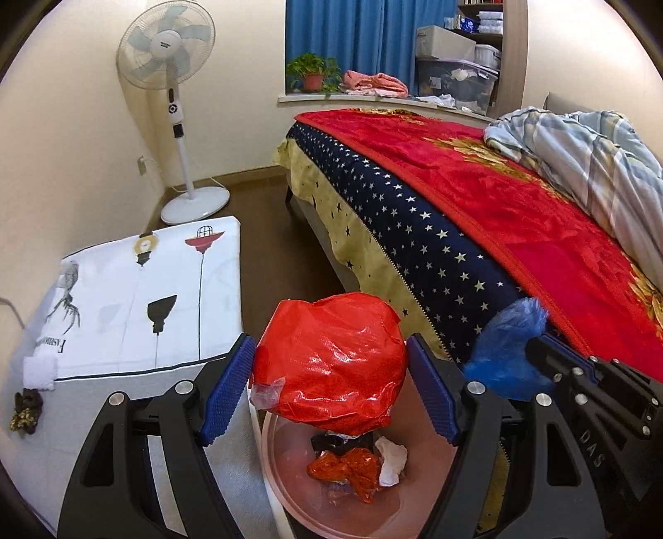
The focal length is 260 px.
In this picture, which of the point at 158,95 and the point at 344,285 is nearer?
the point at 344,285

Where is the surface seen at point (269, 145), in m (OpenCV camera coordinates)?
(-0.370, -0.737, 1.348)

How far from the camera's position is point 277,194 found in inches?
52.93

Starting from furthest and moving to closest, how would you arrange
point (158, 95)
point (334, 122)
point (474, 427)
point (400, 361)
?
point (158, 95) > point (334, 122) > point (400, 361) > point (474, 427)

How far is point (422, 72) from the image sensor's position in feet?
5.583

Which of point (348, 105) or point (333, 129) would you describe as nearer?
point (333, 129)

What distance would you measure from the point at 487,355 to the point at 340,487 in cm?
39.1

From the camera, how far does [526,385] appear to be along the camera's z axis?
0.373 feet

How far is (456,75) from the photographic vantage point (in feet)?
4.626

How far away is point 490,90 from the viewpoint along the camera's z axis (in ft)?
4.845

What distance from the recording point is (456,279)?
0.841ft

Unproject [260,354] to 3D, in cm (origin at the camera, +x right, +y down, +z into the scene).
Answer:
(-3.2, 3.8, 10.7)

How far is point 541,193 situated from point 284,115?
134.5cm

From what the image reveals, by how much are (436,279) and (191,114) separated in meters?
1.424

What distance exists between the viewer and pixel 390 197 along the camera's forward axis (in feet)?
1.175

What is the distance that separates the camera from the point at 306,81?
1.334 metres

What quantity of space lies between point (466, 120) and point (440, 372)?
2215 millimetres

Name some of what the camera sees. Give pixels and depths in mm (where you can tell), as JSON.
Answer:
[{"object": "pink bin", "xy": [286, 489]}, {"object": "white tissue", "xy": [39, 371]}, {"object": "pedestal fan", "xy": [174, 103], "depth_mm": 808}, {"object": "orange bag", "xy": [347, 469], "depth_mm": 341}, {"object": "dark scrap", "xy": [27, 410]}, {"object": "crumpled red plastic bag", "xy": [332, 356], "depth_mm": 99}]
